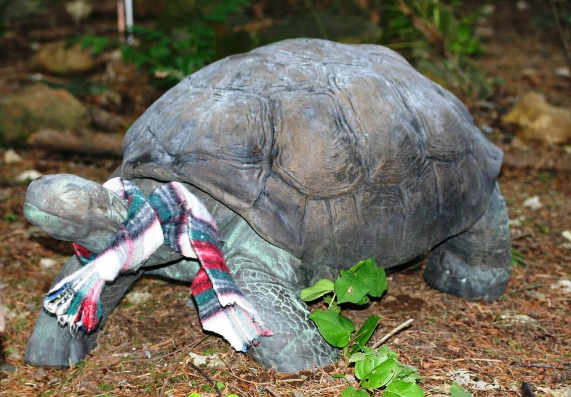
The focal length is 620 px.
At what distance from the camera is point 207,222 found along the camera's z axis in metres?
3.32

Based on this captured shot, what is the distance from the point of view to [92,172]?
20.4 ft

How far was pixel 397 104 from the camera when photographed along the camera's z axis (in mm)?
3729

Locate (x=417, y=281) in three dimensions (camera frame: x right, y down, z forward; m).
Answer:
(0.94, 0.60, 4.43)

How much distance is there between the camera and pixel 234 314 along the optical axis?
318cm

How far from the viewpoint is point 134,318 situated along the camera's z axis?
3.92m

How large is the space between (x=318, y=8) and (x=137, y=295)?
6.60 m

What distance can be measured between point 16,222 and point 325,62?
127 inches

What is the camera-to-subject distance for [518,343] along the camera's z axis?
370cm

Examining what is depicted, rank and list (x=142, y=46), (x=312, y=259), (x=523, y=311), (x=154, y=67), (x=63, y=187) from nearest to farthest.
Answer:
1. (x=63, y=187)
2. (x=312, y=259)
3. (x=523, y=311)
4. (x=154, y=67)
5. (x=142, y=46)

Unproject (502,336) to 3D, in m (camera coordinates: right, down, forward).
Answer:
(1.32, 0.84, 3.76)

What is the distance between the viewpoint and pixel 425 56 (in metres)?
8.17

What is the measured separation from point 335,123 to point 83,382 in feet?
6.47

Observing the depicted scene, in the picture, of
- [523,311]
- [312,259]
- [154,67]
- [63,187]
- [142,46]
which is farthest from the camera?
[142,46]

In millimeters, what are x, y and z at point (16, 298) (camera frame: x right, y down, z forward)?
(-1860, 690, 4277)

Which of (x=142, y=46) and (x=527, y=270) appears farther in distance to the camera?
(x=142, y=46)

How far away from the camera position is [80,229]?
302 cm

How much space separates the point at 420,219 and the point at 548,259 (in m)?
1.68

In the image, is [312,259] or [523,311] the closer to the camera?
[312,259]

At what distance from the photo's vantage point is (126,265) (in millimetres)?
3084

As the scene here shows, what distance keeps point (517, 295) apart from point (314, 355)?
1.82 meters

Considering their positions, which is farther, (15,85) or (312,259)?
(15,85)

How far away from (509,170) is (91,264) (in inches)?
189
